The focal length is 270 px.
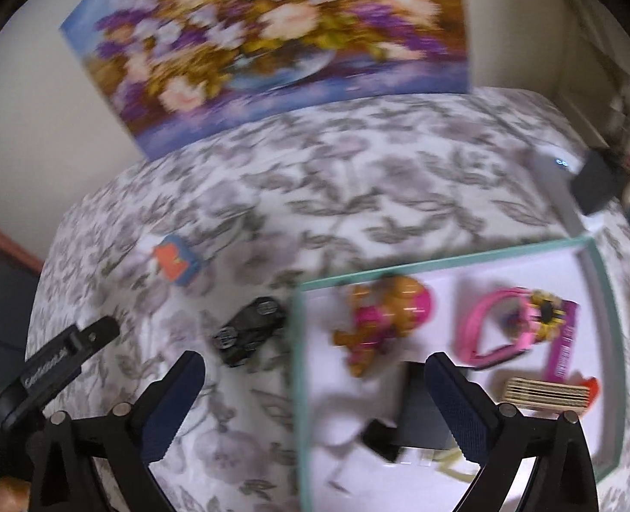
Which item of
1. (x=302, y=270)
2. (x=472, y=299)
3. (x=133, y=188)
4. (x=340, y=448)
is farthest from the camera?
(x=133, y=188)

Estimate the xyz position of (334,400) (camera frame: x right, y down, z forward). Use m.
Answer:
(0.015, 0.111, 0.182)

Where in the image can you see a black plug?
[595,182]

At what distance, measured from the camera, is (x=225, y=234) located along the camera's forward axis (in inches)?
11.26

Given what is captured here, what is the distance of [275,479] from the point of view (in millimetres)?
161

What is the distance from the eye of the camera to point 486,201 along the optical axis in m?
0.223

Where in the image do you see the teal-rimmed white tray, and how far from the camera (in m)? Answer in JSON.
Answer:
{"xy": [296, 359], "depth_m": 0.179}

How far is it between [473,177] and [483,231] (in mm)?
68

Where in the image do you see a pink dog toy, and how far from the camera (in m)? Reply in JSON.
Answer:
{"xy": [387, 317], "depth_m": 0.169}

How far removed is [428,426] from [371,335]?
2.80 inches

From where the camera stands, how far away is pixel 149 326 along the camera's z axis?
10.35 inches

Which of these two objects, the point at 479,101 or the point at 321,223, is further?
the point at 479,101

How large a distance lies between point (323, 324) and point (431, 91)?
36.5cm

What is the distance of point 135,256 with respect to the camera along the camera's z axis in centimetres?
30.9

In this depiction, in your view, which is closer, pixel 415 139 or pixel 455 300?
pixel 455 300

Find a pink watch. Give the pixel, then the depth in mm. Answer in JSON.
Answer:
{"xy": [495, 329], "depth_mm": 171}

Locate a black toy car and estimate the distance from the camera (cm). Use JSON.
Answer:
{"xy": [250, 332], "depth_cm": 20.3}

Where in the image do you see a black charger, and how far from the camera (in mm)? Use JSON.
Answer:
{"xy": [421, 406], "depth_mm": 119}

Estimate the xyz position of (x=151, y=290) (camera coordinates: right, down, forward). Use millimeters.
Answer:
(-206, 40, 286)

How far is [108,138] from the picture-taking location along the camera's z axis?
416 millimetres

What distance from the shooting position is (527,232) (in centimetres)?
19.8

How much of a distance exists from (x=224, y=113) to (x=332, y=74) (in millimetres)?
182

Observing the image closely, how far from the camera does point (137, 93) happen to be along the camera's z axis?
0.313 metres
